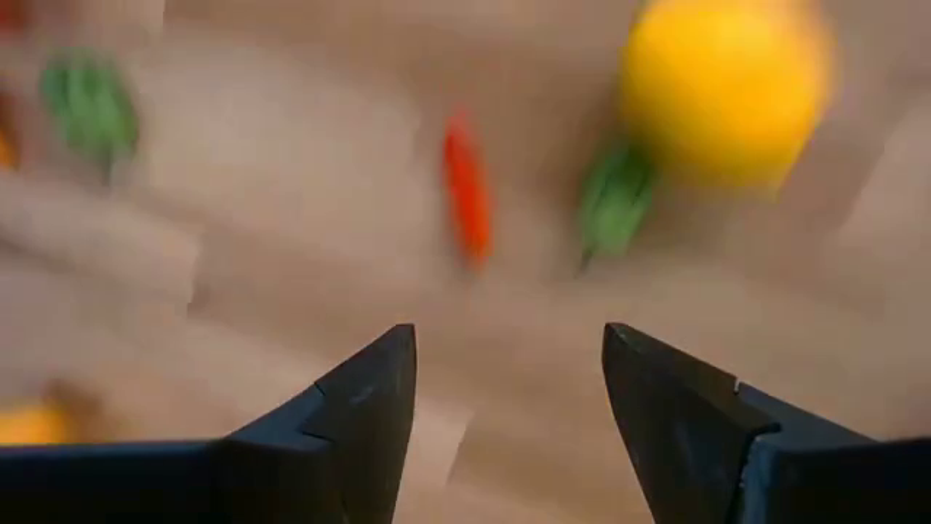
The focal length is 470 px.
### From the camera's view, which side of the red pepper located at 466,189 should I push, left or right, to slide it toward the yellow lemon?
Left.

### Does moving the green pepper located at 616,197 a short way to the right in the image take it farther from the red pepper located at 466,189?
Yes.

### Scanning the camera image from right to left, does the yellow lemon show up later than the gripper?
No.

